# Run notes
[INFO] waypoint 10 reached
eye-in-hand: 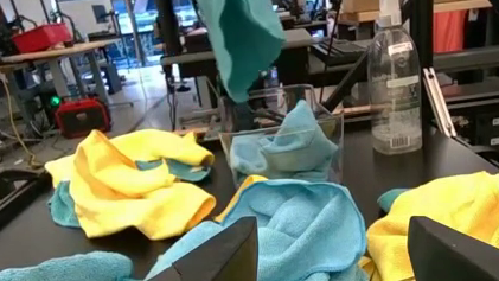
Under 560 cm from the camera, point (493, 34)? Yep.
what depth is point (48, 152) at 395.2 cm.
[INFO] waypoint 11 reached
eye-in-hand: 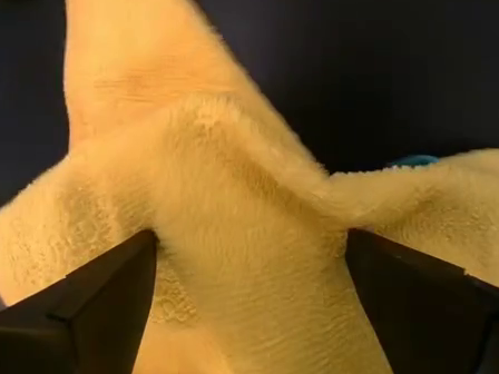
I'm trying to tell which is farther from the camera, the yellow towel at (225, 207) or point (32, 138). Point (32, 138).
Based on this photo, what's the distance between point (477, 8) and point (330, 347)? 11.9 cm.
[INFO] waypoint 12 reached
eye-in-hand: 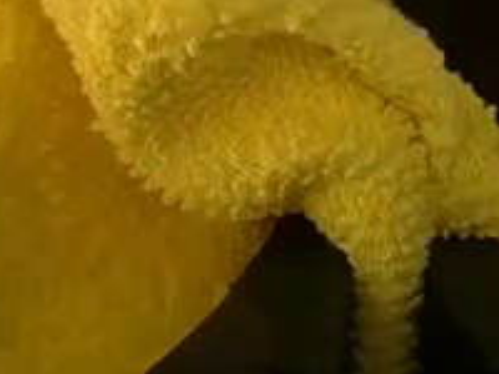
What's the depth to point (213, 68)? 9.0 cm.
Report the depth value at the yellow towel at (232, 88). 9.2 cm.
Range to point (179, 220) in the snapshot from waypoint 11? 10.7 cm.
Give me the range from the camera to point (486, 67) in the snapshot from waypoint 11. 12.8 cm.
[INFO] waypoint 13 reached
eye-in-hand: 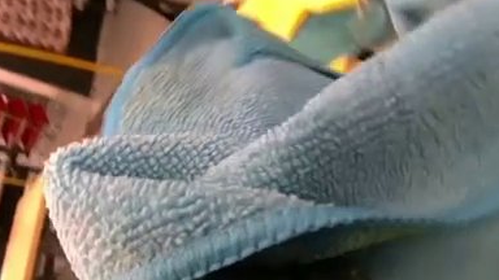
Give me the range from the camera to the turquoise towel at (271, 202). 7.4 cm.
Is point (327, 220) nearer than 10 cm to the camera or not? Yep.
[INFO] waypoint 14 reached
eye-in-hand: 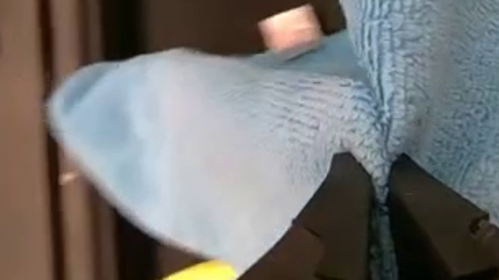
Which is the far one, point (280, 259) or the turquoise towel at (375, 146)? The turquoise towel at (375, 146).
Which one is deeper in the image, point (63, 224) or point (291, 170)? Point (63, 224).
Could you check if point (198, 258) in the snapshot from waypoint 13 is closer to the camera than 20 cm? Yep.
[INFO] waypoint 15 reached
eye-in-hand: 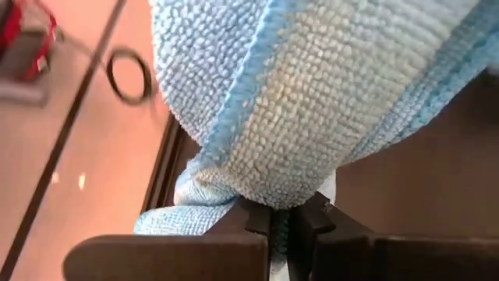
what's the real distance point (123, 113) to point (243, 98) 155.9 cm.
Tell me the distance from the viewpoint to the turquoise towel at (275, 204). 7.6 cm.
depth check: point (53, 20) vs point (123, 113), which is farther Point (53, 20).
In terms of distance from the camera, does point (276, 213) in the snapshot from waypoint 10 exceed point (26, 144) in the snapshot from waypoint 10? Nope.
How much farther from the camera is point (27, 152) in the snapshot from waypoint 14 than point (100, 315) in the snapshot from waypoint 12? 166.1 cm.
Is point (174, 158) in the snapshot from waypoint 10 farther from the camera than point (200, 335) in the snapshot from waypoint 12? Yep.
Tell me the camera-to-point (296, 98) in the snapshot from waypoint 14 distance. 11.7 cm.
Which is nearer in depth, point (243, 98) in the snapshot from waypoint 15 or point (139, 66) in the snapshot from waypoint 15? Point (243, 98) in the snapshot from waypoint 15.
